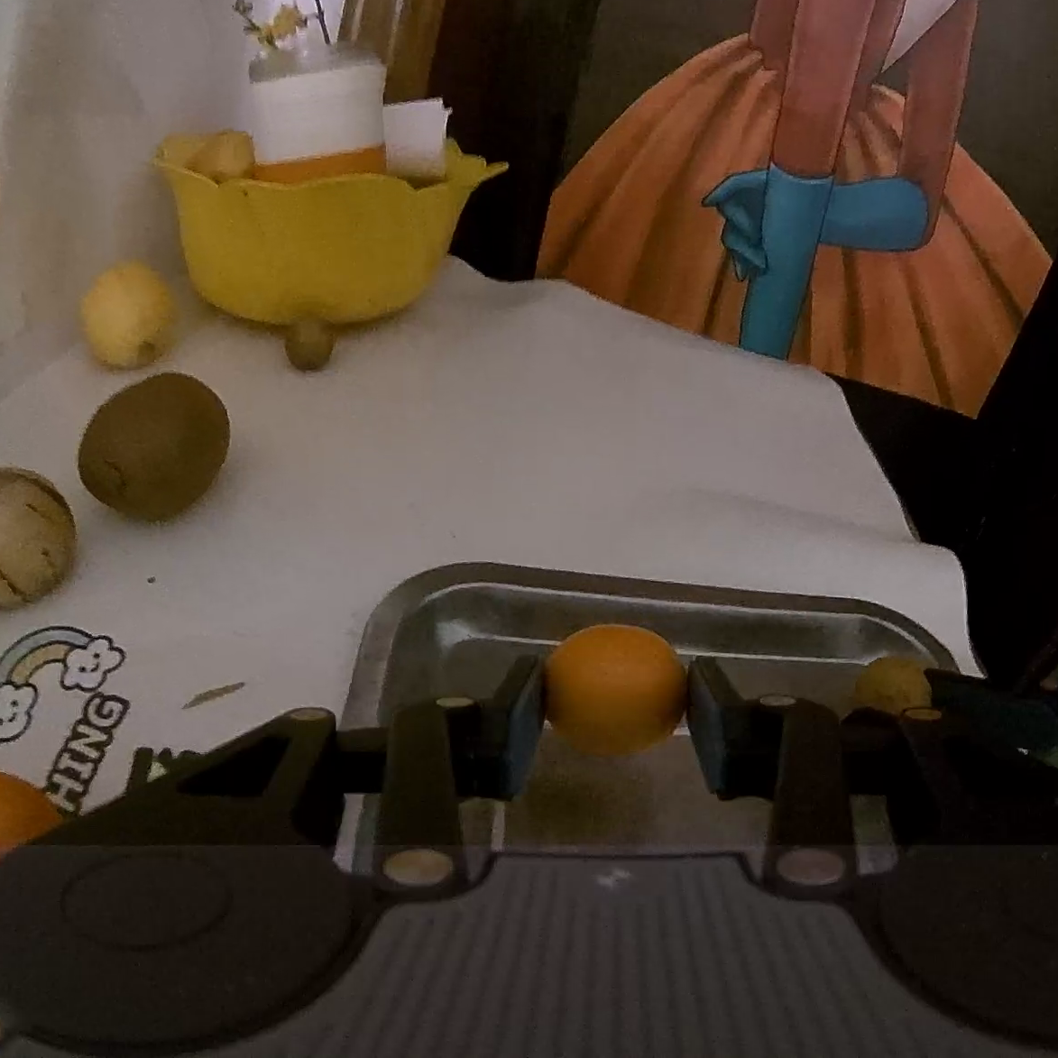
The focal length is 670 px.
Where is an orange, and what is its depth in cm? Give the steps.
Pixel: (616, 685)
Opposite edges: (616, 625), (616, 754)
Span in the image = 754 − 625 = 129 px
Actual span ≈ 2.8 cm
Distance = focal length × actual span / span in the image = 670 × 2.8 / 129 = 14.5 cm
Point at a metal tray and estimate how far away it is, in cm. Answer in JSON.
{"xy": [446, 632], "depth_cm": 20.3}
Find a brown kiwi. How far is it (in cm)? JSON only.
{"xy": [155, 445], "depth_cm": 19.1}
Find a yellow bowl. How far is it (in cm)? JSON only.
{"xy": [340, 249], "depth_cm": 30.3}
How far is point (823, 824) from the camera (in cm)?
6.8
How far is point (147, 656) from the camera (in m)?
0.166
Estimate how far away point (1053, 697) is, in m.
0.158
